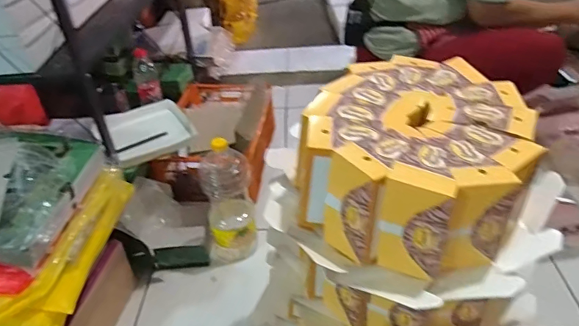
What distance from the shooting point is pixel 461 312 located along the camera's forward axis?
564mm

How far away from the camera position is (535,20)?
1131mm

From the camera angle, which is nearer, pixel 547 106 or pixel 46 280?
pixel 46 280

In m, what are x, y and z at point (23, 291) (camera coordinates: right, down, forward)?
(-0.399, 0.194, 0.680)

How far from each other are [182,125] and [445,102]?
711 millimetres

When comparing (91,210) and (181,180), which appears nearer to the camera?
(91,210)

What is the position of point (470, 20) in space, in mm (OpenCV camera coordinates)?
(464, -366, 1158)

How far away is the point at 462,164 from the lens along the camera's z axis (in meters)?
0.483

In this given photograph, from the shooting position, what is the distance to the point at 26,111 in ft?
3.789

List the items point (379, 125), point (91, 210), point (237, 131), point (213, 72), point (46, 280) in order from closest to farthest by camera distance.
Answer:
1. point (379, 125)
2. point (46, 280)
3. point (91, 210)
4. point (237, 131)
5. point (213, 72)

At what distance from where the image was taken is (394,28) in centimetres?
120.4

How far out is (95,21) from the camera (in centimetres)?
107.7

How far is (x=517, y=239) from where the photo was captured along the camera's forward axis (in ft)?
1.851

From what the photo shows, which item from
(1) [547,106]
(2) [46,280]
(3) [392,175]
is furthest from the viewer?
(1) [547,106]

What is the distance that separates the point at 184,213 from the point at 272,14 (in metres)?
1.799

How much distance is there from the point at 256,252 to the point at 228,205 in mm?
127

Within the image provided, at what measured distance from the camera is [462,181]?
1.520ft

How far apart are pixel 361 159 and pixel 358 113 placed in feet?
0.336

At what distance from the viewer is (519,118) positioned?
1.804 feet

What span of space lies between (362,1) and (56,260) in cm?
102.4

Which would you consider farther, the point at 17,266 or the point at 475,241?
the point at 17,266

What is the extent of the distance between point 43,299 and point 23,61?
445 mm

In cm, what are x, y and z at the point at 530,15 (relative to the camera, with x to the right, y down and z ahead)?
(60.1, -36.8, 112.6)
